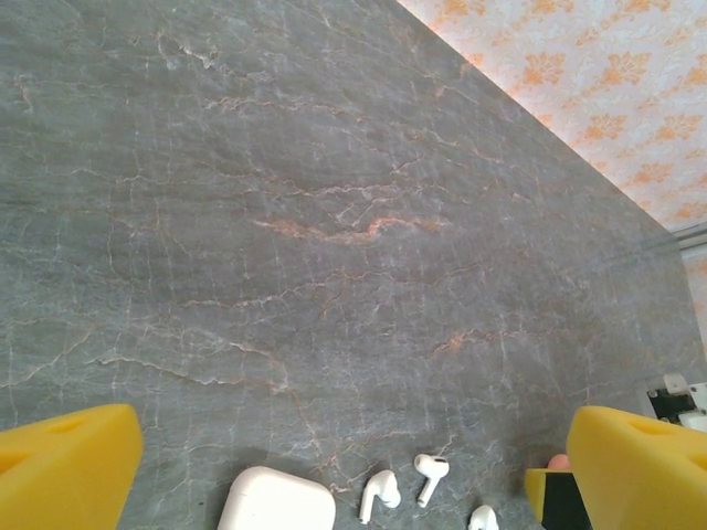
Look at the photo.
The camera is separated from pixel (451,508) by 29.8 centimeters.
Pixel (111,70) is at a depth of 24.9 centimeters.
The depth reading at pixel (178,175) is 25.5 centimeters.
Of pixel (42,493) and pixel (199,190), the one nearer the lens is pixel (42,493).
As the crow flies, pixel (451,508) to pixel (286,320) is 17.5 centimeters.
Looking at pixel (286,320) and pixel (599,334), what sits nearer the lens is pixel (286,320).
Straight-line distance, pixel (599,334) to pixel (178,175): 47.1 centimeters.
